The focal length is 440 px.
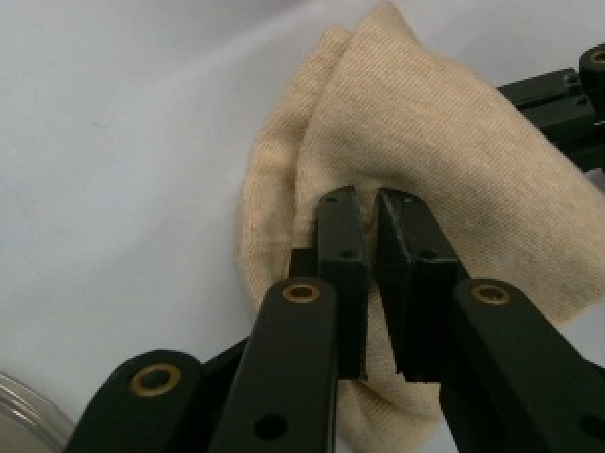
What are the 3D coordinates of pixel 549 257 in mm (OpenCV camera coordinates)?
(53, 7, 91)

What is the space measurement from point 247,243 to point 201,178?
0.022 m

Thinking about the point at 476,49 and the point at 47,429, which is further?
the point at 476,49

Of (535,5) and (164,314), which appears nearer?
(164,314)

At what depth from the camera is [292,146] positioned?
102 millimetres

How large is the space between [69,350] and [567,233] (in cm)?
10.9

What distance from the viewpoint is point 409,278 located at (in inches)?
2.75

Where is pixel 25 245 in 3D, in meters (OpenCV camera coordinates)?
(-0.062, 0.004, 0.101)

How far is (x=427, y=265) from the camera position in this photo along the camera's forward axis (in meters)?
0.069

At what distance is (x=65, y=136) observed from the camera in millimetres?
111

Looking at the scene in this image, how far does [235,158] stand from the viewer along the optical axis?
122mm

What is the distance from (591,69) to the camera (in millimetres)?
110

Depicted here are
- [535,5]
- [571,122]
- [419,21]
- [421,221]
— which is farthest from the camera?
[535,5]

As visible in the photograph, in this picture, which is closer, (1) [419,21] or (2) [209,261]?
(2) [209,261]

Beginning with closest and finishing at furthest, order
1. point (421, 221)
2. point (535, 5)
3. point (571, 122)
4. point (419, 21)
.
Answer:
point (421, 221) < point (571, 122) < point (419, 21) < point (535, 5)

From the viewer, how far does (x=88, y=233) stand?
0.106 meters

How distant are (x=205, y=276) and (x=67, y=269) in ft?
0.100

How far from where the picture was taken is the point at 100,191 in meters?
0.109

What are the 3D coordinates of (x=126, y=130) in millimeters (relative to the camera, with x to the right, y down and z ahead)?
(-46, -25, 116)

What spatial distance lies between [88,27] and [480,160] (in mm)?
108

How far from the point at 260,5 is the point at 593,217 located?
11.4 centimetres

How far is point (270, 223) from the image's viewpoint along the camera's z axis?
0.107m

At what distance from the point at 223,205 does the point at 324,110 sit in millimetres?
42
